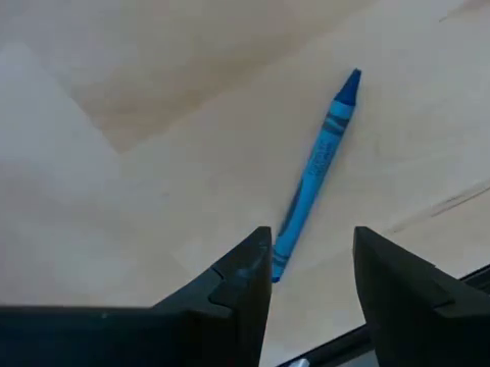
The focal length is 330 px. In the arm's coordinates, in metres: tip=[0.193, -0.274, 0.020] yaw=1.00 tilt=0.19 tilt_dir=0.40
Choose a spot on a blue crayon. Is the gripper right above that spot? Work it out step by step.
Blue crayon: pixel (316, 168)
Spot straight below the gripper: (300, 202)
Error right in the image ≈ 0.006 m
Error up in the image ≈ 0.015 m
Image right, in the arm's axes = (cos(yaw), sin(yaw)) = (cos(1.00), sin(1.00)) = (0.540, 0.841)
Image up, in the arm's axes = (-sin(yaw), cos(yaw)) = (-0.841, 0.540)
Move = error right × image right + error up × image up = 0.006 × (0.540, 0.841) + 0.015 × (-0.841, 0.540) = (-0.009, 0.013) m
Goal = tip + move = (0.193, -0.274) + (-0.009, 0.013) = (0.184, -0.261) m
Length of the move = √((-0.009)² + 0.013²) = 0.016 m
Lined up (within 0.02 m)? 0.016 < 0.02, so yes
